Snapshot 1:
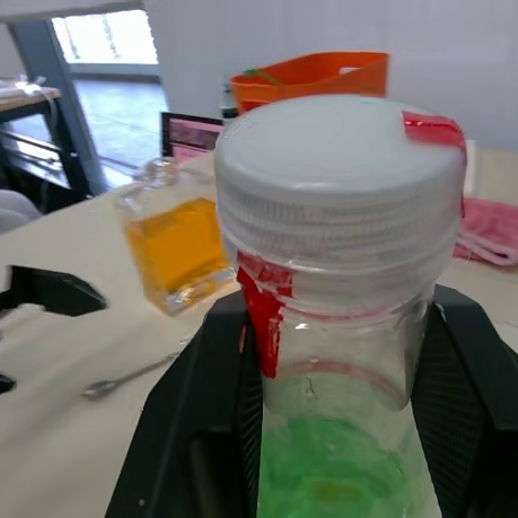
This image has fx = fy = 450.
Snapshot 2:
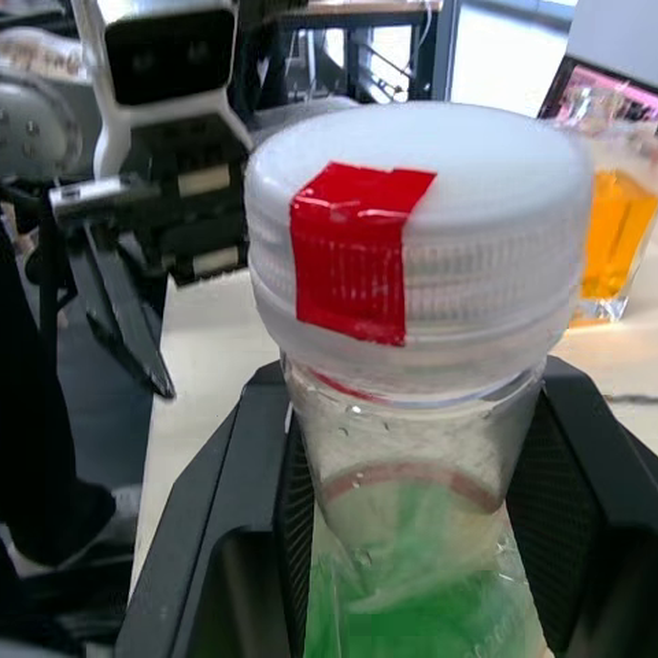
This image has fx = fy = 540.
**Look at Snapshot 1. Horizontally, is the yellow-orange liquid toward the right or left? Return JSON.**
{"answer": "left"}

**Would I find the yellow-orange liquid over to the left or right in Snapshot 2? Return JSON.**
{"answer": "right"}

